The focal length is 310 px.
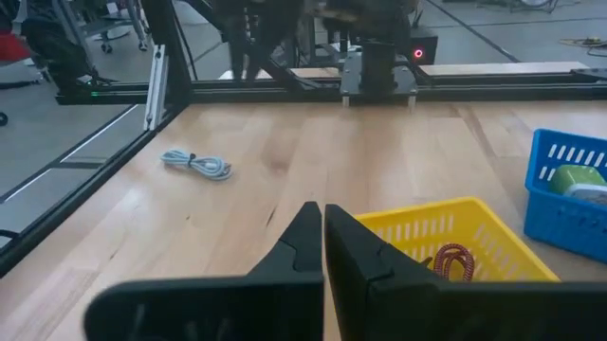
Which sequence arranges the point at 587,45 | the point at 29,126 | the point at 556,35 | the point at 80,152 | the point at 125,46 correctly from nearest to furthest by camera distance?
the point at 80,152
the point at 29,126
the point at 587,45
the point at 556,35
the point at 125,46

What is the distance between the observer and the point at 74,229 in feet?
1.052

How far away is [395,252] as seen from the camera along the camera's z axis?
7.1cm

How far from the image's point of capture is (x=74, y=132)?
7.869ft

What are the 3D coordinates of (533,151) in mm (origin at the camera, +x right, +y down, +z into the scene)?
(212, -18, 280)

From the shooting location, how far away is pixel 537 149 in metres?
0.284

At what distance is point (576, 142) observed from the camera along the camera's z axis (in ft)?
0.958

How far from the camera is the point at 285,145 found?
42.8 cm

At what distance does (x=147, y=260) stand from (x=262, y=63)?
0.365 m

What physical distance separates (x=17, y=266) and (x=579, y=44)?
414.3cm

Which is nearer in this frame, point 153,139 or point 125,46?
point 153,139

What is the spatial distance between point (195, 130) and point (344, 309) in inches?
18.05

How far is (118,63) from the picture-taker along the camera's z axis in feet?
10.973

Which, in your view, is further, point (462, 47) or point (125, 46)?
point (125, 46)

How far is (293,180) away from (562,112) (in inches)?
16.15

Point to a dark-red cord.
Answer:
[454, 258]

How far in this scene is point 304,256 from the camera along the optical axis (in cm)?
6.8

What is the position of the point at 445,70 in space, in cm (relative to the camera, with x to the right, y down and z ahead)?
(28.5, -19.9, 61.0)
